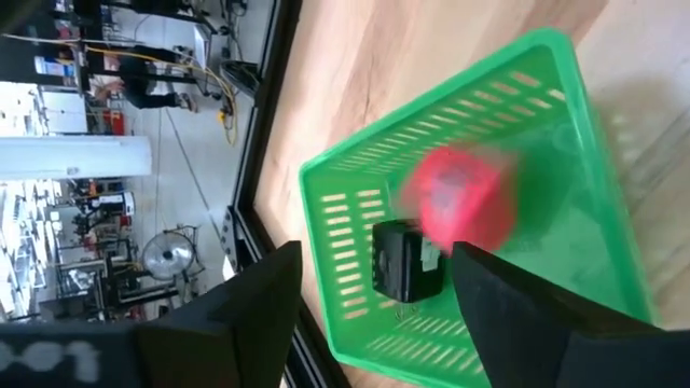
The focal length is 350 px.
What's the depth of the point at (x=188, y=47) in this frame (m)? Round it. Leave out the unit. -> 3.3
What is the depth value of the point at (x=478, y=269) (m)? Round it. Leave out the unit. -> 0.1
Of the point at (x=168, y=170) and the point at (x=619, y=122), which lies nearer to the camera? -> point at (x=619, y=122)
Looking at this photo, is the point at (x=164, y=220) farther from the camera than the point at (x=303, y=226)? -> Yes
